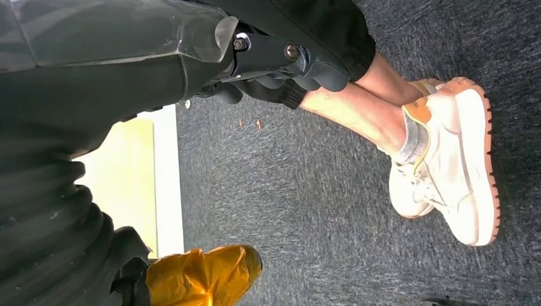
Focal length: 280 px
The estimated depth of point [518, 126] from the camera is 45 centimeters.
The estimated depth of point [466, 72] from the camera is 51 centimeters.
The estimated depth of point [359, 41] from the camera is 39 centimeters.
The estimated depth of point [177, 141] from the camera is 151 centimeters.
The estimated depth of point [256, 292] from the camera is 94 centimeters.
